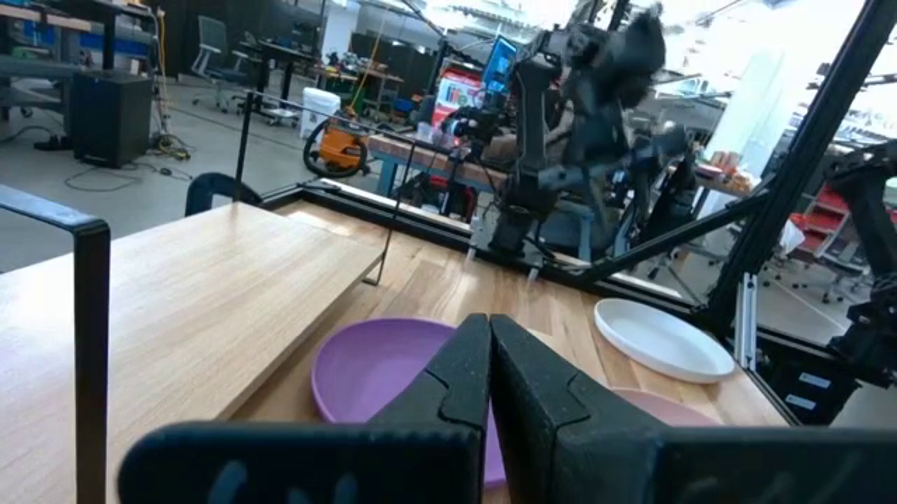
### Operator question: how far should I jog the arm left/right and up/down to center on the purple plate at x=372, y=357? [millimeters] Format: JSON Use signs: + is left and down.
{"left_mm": 82, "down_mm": 169}

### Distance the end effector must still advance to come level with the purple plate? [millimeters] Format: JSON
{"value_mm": 253}

